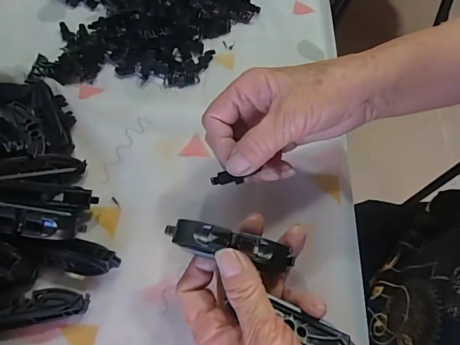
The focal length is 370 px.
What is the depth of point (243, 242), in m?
0.229
